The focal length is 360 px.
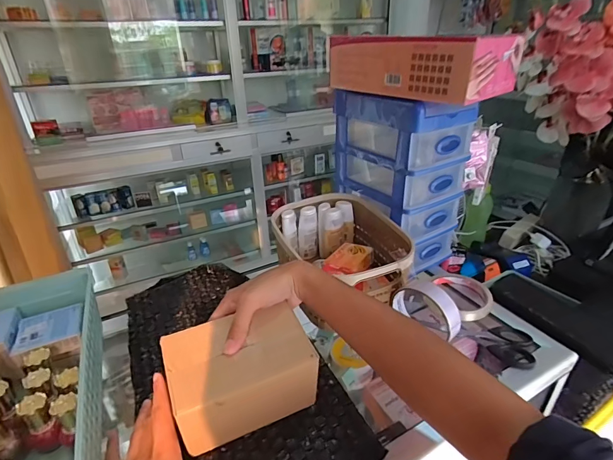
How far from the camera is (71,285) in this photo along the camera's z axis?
1.503 feet

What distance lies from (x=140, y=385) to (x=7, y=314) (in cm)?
17.9

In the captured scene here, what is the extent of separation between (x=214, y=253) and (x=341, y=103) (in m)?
1.589

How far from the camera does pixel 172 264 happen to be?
2103mm

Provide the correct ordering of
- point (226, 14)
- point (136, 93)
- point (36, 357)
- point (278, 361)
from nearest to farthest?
1. point (278, 361)
2. point (36, 357)
3. point (226, 14)
4. point (136, 93)

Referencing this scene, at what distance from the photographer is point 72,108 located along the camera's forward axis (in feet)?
5.409

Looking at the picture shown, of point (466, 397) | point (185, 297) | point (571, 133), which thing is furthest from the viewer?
point (571, 133)

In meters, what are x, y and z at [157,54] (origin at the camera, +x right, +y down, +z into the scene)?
(-0.680, -0.799, 1.638)

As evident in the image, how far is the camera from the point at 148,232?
69.17 inches

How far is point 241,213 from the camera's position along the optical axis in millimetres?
1899

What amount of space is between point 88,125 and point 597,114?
1.927m

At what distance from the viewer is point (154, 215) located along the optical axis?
173.5 cm

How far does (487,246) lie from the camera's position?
1.067m

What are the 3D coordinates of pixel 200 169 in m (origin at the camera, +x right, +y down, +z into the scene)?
(-0.531, -0.301, 1.794)

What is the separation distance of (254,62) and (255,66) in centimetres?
2.0

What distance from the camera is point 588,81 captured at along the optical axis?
2.820 ft

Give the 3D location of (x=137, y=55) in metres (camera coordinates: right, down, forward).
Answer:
(-0.772, -0.793, 1.636)

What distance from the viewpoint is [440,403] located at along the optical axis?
280mm

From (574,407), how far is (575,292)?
404 mm

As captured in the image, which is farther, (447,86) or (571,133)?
(571,133)

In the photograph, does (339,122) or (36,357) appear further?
(339,122)

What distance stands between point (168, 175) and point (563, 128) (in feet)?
5.088
